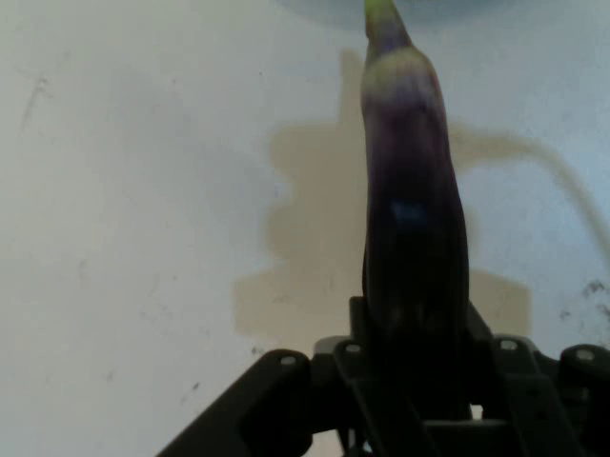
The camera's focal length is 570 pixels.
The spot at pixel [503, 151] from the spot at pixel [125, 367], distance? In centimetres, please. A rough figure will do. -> approx 23 centimetres
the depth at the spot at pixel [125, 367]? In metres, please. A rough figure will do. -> Its depth is about 0.33 metres.
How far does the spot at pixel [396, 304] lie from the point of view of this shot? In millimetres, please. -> The depth is 153 millimetres.
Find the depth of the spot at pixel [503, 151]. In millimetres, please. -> Roughly 271 millimetres.
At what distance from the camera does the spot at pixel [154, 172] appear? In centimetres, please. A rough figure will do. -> The spot at pixel [154, 172] sits about 31 centimetres away.
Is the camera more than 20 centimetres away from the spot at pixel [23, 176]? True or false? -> true
